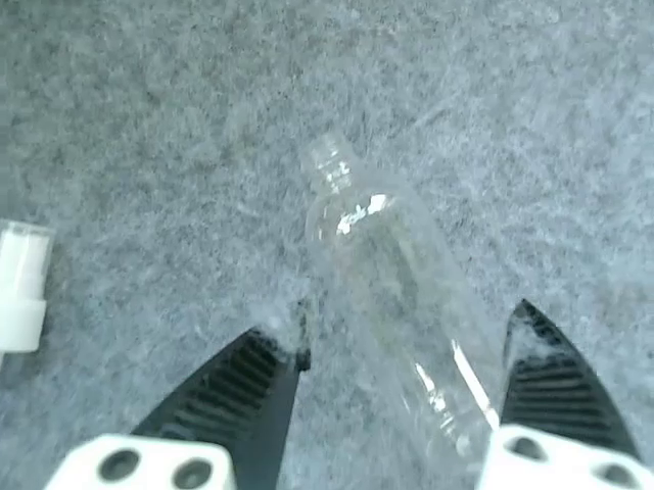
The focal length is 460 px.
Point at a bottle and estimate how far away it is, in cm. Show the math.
Location: (378, 245)
Endpoints: (353, 328), (461, 271)
Size in pixels = √((461 − 353)² + (328 − 271)²) = 122 px
Physical size ≈ 4.6 cm
Distance from the camera = focal length × physical size ÷ size in pixels = 460 × 4.6 ÷ 122 = 17.3 cm
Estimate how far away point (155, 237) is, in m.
0.169
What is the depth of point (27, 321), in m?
0.152
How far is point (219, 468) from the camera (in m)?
0.072
